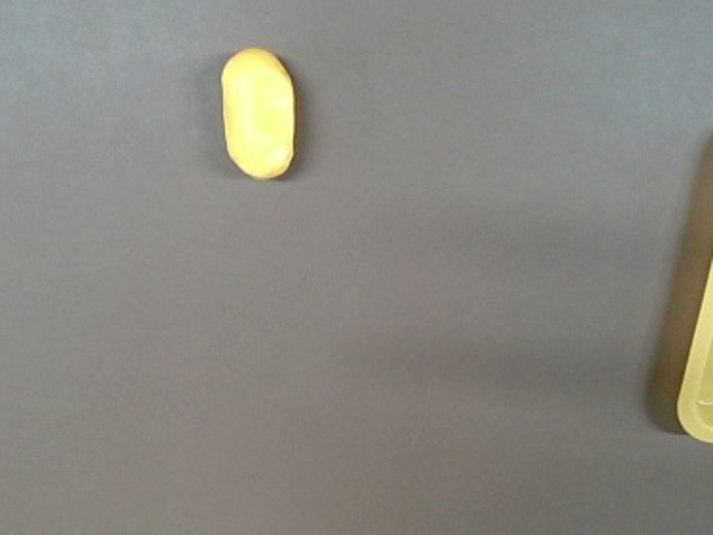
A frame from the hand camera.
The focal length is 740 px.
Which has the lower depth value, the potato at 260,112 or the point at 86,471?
Comparing the potato at 260,112 with the point at 86,471, the nearer to the camera is the potato at 260,112.
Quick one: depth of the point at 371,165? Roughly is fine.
From where the picture was taken, the point at 371,165 is about 23 inches away.
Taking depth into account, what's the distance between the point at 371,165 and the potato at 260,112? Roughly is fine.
As the crow flies, the point at 371,165 to the potato at 260,112 is 4 inches.
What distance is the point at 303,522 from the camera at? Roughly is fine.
The camera depth at the point at 303,522 is 26 inches.
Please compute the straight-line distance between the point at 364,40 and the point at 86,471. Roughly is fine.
The distance separating the point at 364,40 and the point at 86,471 is roughly 17 inches.
